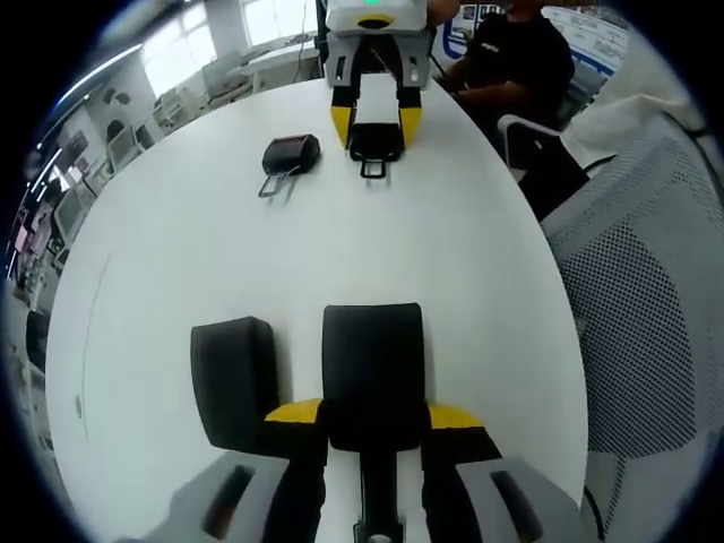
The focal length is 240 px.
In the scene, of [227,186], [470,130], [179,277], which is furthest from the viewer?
[470,130]

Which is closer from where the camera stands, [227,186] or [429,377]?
[429,377]

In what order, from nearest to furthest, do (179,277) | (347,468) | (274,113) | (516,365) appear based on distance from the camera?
1. (347,468)
2. (516,365)
3. (179,277)
4. (274,113)

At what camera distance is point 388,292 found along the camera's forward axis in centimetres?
14.9

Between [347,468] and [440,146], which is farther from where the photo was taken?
[440,146]

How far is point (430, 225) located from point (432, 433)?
14.1 centimetres

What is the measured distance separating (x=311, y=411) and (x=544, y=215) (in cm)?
24.8

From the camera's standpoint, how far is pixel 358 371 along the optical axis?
10.0 centimetres

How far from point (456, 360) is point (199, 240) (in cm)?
22.8

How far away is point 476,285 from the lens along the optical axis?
0.150 metres

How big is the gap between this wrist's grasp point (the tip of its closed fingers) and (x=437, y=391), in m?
0.034

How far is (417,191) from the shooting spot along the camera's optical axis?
0.187m

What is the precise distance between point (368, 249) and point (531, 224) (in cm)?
14.9

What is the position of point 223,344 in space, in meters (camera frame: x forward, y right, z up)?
(0.106, -0.077, -0.030)

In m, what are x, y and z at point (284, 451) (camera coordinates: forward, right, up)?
(0.061, -0.028, -0.053)

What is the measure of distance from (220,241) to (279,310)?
0.305ft

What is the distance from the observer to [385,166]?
20.0 cm

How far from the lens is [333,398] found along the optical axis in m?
0.098

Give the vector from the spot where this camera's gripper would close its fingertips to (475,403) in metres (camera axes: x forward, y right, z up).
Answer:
(0.002, 0.057, -0.008)

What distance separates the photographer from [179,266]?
0.164 m

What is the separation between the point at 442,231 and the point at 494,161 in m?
0.137

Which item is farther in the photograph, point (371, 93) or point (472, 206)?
point (371, 93)

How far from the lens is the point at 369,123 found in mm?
204

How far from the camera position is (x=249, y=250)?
0.166 metres

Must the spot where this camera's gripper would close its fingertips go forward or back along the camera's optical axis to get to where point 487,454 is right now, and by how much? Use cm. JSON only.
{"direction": "back", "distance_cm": 5.7}

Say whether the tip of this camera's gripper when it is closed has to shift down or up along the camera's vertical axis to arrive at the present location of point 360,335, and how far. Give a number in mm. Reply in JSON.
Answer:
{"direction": "up", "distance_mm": 37}

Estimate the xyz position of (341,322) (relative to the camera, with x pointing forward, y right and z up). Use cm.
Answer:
(10.8, -1.3, -1.6)
